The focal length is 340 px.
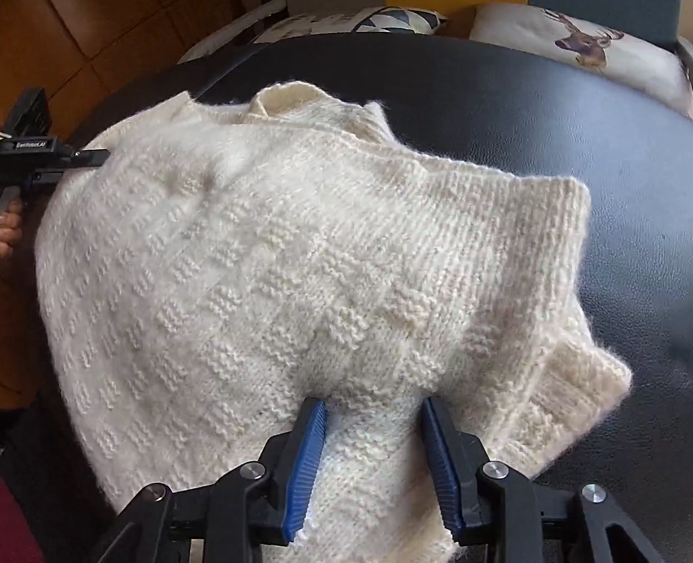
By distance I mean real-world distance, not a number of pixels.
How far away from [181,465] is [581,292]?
0.203 metres

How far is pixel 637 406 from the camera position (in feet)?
0.350

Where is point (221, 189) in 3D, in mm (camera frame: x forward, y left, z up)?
(180, 71, 53)

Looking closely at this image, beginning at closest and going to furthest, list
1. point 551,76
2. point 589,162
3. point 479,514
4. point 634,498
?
point 479,514, point 634,498, point 589,162, point 551,76

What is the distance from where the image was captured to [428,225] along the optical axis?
143 mm

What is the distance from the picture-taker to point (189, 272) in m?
0.153

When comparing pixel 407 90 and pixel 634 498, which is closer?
pixel 634 498

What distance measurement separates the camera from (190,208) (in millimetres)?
179

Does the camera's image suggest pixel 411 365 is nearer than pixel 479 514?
No

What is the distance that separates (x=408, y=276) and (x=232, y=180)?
119mm

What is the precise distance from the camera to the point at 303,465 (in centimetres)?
7.9

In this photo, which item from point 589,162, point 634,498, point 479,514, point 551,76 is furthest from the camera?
point 551,76

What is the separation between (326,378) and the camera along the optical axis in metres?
0.119

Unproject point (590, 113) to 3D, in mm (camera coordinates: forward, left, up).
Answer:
(210, -204, 154)

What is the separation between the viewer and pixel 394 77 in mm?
285

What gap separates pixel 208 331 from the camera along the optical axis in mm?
136

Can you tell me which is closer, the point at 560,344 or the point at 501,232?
the point at 560,344

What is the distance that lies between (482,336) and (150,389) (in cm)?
14.5

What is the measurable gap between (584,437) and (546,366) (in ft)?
0.167

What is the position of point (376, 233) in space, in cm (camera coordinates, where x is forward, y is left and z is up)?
(14.3, -1.3, 2.1)

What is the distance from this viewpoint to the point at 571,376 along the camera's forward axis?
96mm

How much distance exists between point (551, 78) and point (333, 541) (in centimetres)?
38.7

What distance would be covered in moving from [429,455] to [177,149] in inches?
9.97
